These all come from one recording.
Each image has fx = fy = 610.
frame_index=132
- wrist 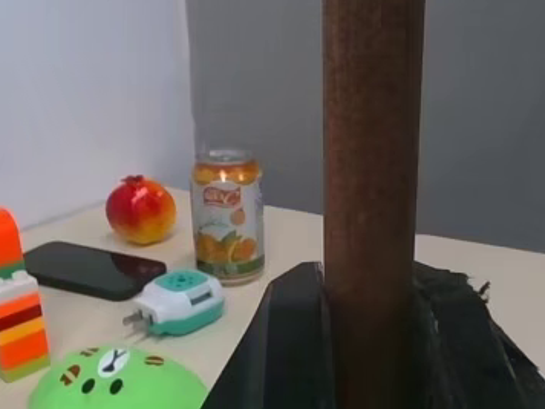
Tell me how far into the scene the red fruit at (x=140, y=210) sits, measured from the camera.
About 63.8 cm from the camera.
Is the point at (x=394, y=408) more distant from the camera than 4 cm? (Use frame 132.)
Yes
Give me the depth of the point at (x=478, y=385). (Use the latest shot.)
6.4 cm, roughly.
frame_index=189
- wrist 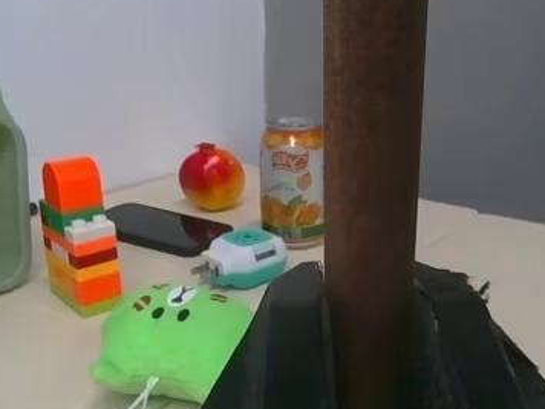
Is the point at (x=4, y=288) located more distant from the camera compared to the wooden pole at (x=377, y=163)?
Yes
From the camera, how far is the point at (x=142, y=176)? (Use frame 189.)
Its depth is about 80.5 cm.
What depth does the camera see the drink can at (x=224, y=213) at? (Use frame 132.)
Maybe 53.3 cm.
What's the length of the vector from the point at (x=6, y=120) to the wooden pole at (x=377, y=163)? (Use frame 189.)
My estimate is 47.4 cm.
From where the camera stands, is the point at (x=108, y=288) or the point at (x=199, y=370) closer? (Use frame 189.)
I'd say the point at (x=199, y=370).
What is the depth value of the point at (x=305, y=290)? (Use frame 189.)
I'd say 8.1 cm.
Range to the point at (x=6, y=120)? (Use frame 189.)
About 49.0 cm from the camera.
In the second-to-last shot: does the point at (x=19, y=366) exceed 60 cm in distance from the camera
No
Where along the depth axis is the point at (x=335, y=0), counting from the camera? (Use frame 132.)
Roughly 7.4 cm from the viewpoint.
